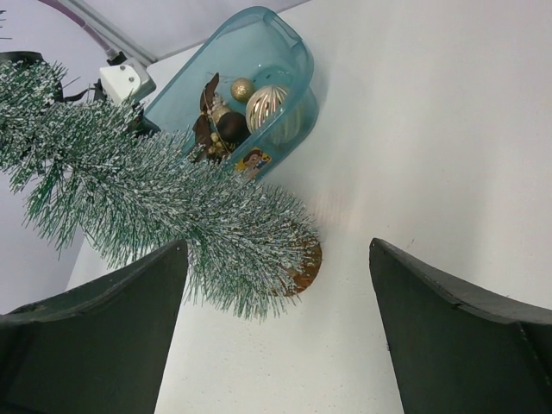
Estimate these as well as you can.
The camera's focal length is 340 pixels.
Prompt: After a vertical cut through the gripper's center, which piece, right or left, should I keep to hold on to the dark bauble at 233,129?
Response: left

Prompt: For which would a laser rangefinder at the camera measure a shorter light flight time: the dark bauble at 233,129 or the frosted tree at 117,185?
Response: the frosted tree

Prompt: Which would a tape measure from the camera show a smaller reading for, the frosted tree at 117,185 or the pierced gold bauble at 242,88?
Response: the frosted tree

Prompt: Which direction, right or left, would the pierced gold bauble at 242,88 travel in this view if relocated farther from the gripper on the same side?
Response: left

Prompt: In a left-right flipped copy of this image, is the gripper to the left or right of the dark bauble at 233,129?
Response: left

